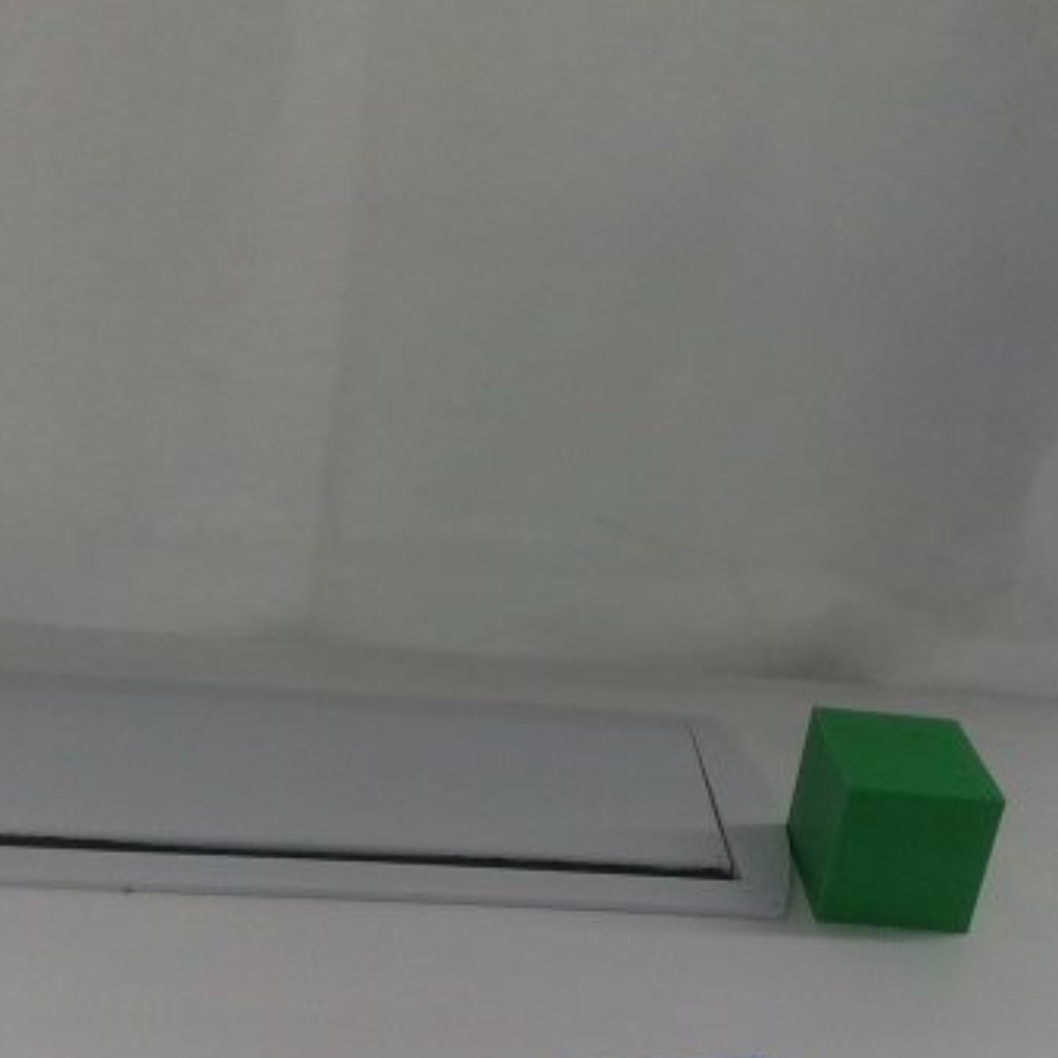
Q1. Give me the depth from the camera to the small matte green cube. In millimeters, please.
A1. 426

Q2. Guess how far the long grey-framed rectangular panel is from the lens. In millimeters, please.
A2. 456

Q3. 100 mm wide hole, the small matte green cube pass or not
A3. Yes

